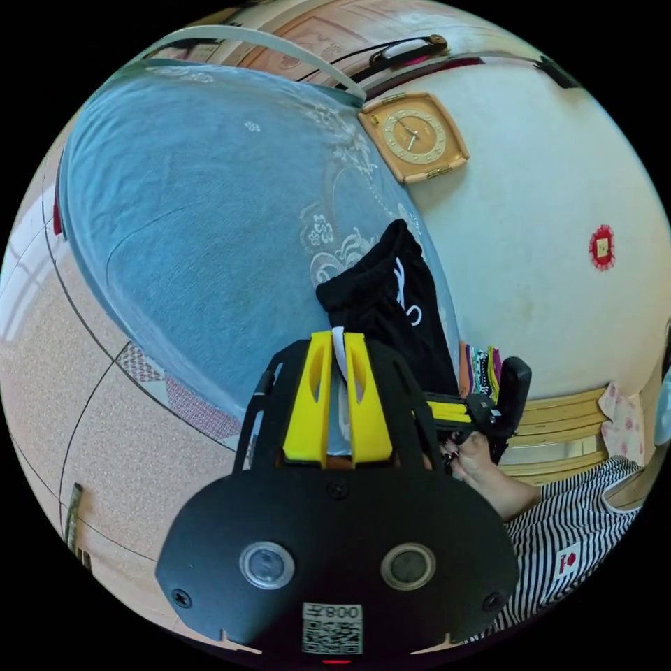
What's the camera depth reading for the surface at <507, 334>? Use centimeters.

190.8 centimeters

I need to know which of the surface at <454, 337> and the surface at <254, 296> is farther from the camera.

the surface at <454, 337>

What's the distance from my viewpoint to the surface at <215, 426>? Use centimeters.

107.3 centimeters

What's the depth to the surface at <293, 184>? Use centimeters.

37.9 centimeters

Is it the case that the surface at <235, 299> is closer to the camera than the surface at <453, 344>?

yes

